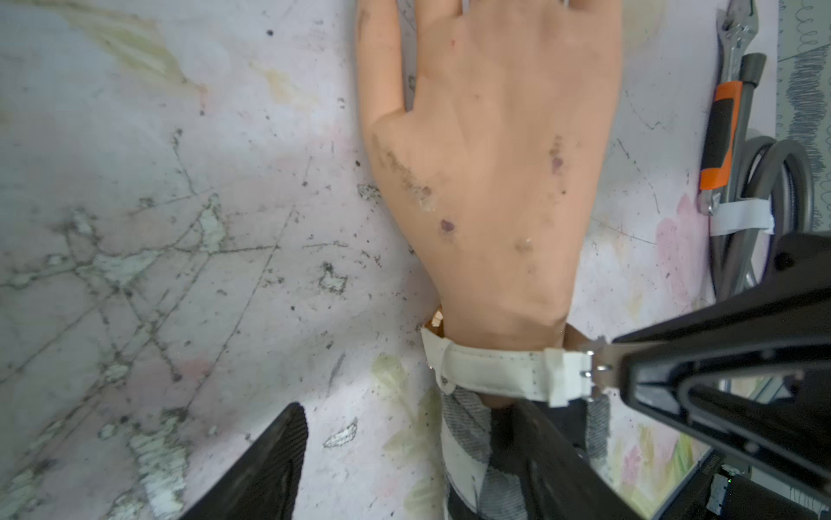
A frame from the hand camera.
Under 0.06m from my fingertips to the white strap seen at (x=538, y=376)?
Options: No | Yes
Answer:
Yes
